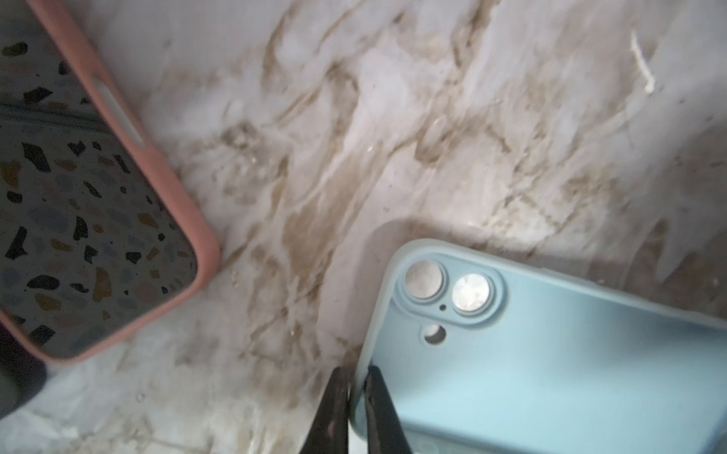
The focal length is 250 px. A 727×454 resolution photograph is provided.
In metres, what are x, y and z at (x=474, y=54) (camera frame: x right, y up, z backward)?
(0.035, 0.052, -0.077)

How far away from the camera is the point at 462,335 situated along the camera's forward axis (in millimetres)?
94

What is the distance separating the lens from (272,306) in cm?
9.4

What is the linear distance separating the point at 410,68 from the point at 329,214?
49mm

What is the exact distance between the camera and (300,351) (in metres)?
0.098

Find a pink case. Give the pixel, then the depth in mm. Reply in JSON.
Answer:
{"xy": [177, 197], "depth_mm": 79}

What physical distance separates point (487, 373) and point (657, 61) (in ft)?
0.351

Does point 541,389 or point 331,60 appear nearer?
point 331,60

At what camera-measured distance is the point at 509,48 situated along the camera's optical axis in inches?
3.00

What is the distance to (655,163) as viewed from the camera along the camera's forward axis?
0.082 metres

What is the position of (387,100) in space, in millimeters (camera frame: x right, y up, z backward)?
(9, 40, -79)

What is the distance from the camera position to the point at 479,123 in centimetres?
8.1

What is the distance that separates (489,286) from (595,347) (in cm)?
4.6

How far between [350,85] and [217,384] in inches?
4.47

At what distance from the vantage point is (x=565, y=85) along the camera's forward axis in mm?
78

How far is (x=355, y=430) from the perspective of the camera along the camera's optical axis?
0.102 m

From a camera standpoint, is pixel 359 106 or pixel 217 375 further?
pixel 217 375
